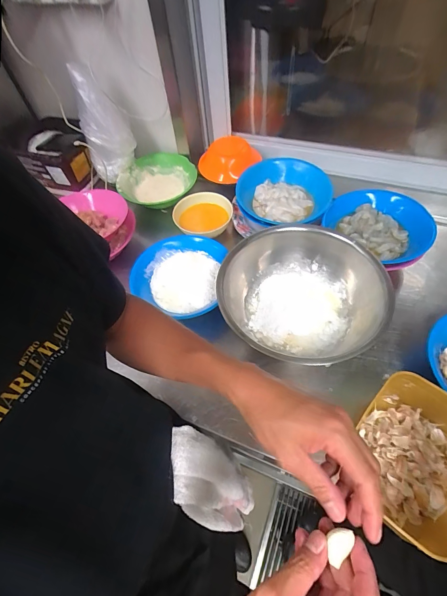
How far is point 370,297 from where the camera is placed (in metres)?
0.561

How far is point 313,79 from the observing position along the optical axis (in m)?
0.967

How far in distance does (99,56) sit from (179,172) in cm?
30.0

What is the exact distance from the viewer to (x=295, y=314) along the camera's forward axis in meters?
0.608

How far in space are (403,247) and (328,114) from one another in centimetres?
42.9

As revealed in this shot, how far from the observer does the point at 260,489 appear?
3.847 feet

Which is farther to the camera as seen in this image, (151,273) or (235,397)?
(151,273)

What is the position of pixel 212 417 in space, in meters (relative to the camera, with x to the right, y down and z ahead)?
(-0.019, 0.208, 0.535)

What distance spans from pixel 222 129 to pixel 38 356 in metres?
0.780

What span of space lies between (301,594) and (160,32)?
2.868 feet

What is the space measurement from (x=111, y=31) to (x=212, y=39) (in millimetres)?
222

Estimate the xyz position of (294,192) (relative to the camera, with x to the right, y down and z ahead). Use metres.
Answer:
(0.167, -0.249, 0.725)

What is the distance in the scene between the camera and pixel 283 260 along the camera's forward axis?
654 millimetres

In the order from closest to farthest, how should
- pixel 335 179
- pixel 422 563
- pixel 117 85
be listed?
pixel 422 563 < pixel 117 85 < pixel 335 179

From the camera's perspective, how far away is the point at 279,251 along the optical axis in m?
0.642

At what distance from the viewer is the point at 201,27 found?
63.4 cm

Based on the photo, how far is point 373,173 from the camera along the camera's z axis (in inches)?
30.57

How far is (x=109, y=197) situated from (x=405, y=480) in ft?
2.566

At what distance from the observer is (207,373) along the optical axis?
1.095 ft

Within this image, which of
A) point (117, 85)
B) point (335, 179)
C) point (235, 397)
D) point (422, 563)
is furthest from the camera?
point (335, 179)

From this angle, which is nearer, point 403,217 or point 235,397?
point 235,397

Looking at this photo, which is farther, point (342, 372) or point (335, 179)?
point (335, 179)

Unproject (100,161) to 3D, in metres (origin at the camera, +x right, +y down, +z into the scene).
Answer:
(-0.316, -0.349, 0.790)
